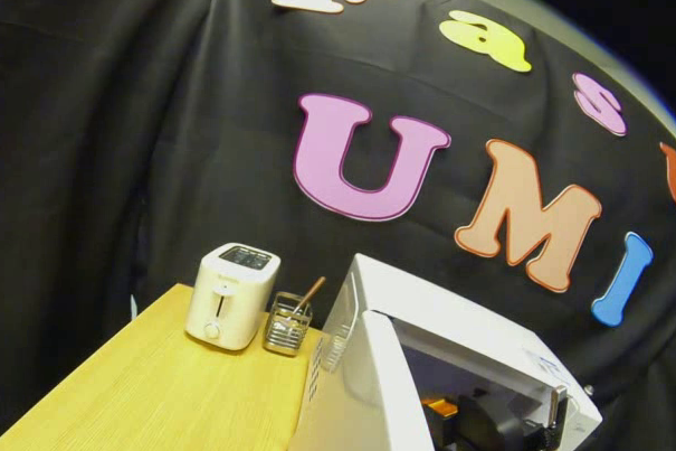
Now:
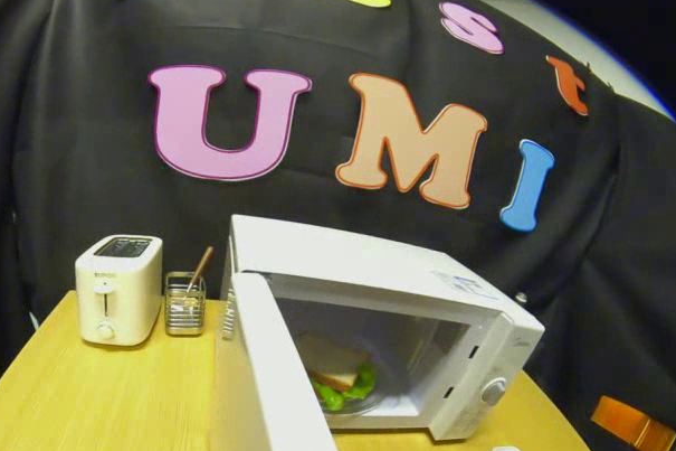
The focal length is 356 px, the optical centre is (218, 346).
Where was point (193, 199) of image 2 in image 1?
[316, 228]
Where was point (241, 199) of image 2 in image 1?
[361, 239]
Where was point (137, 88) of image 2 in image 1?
[284, 107]
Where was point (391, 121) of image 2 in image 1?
[516, 193]
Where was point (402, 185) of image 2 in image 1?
[512, 258]
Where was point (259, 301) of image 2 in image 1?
[385, 340]
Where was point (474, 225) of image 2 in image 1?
[566, 311]
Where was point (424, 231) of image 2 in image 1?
[521, 307]
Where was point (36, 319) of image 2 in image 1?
[136, 302]
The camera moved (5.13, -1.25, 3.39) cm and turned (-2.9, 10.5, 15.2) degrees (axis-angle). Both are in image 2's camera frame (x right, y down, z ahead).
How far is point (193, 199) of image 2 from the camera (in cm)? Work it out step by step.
In image 1: (316, 228)
Lens distortion: too large to triangulate
Depth ≈ 68.5 cm
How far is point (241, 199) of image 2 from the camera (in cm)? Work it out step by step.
In image 1: (361, 239)
Lens distortion: too large to triangulate
Depth ≈ 67.4 cm
